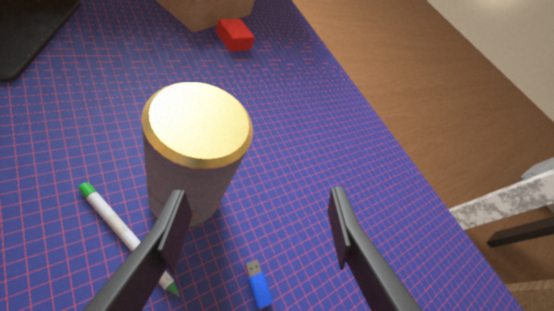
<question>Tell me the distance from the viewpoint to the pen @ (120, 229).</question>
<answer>Approx. 8.0 inches.</answer>
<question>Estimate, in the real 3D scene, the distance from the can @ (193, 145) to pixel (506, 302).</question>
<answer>Approx. 17.7 inches.</answer>
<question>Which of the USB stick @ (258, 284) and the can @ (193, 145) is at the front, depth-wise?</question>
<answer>The can.</answer>
